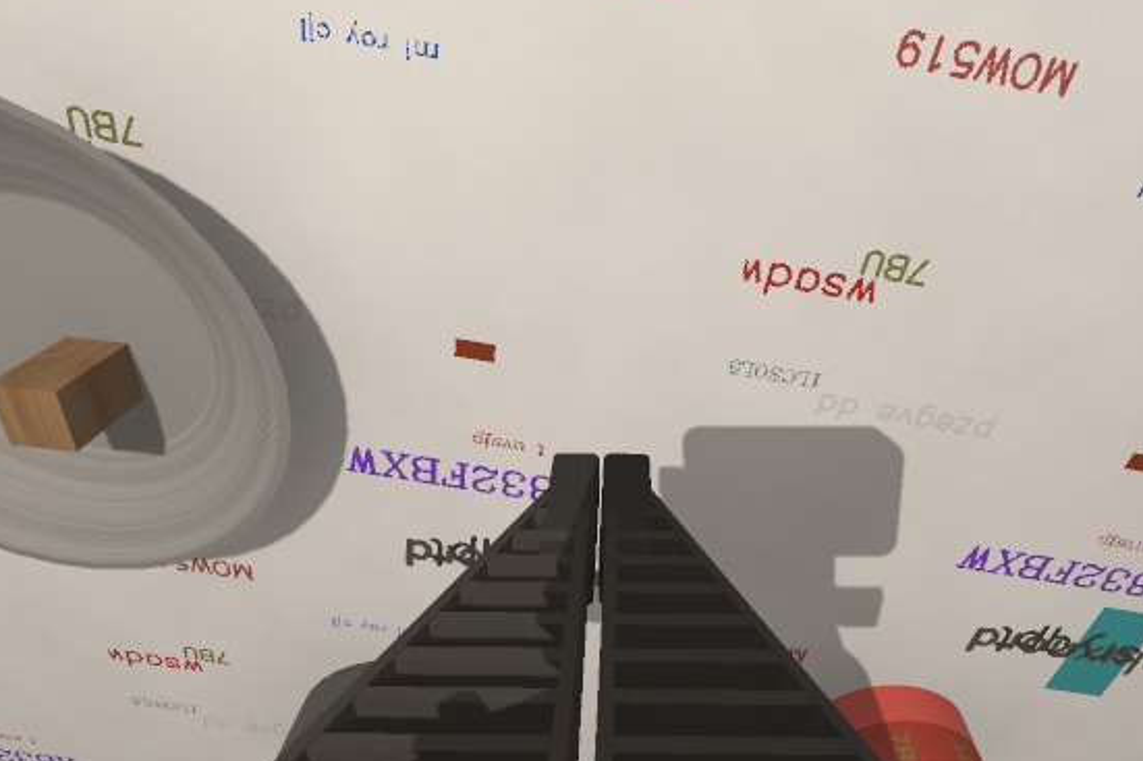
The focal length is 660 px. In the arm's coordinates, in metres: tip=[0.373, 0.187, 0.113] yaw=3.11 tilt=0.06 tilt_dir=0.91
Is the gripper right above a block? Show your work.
Block: pixel (67, 395)
Going straight down, the gripper lands at: (623, 269)
Gap right in the picture ≈ -0.152 m
Gap up in the picture ≈ -0.029 m
Picture right, in the arm's axes = (cos(yaw), sin(yaw)) = (cos(3.11), sin(3.11)) = (-1.000, 0.032)
Picture up, in the arm's axes = (-sin(yaw), cos(yaw)) = (-0.032, -1.000)
Move = gap right × picture right + gap up × picture up = -0.152 × (-1.000, 0.032) + (-0.029) × (-0.032, -1.000) = (0.153, 0.024) m
Goal = tip + move = (0.373, 0.187) + (0.153, 0.024) = (0.526, 0.211) m
Distance to move = √(0.153² + 0.024²) = 0.155 m
Lined up (within 0.02 m)? 0.155 ≥ 0.02, so no
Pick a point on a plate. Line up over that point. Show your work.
Plate: pixel (110, 283)
Going straight down, the gripper lands at: (623, 269)
Gap right in the picture ≈ -0.150 m
Gap up in the picture ≈ -0.006 m
Picture right, in the arm's axes = (cos(yaw), sin(yaw)) = (cos(3.11), sin(3.11)) = (-1.000, 0.032)
Picture up, in the arm's axes = (-sin(yaw), cos(yaw)) = (-0.032, -1.000)
Move = gap right × picture right + gap up × picture up = -0.150 × (-1.000, 0.032) + (-0.006) × (-0.032, -1.000) = (0.150, 0.001) m
Goal = tip + move = (0.373, 0.187) + (0.150, 0.001) = (0.523, 0.188) m
Distance to move = √(0.150² + 0.001²) = 0.150 m
Already lined up (within 0.02 m)? 0.150 ≥ 0.02, so no
